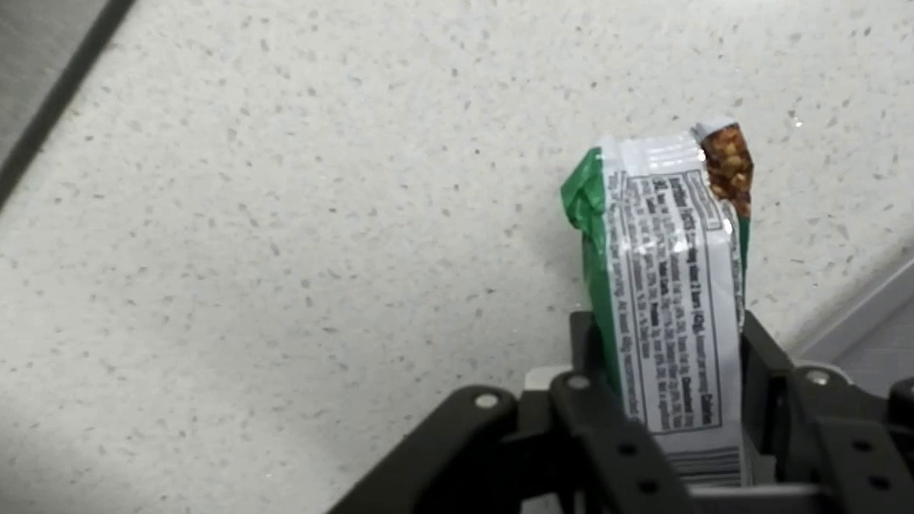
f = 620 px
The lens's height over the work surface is 0.20 metres.
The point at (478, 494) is 0.10 metres above the work surface.
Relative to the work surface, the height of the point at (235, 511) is 0.00 metres.
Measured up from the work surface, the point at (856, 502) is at 0.13 metres.
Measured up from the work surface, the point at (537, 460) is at 0.09 metres.
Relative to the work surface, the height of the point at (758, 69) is 0.00 metres.
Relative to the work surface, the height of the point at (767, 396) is 0.07 metres.
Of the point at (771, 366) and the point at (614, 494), the point at (771, 366) is lower.
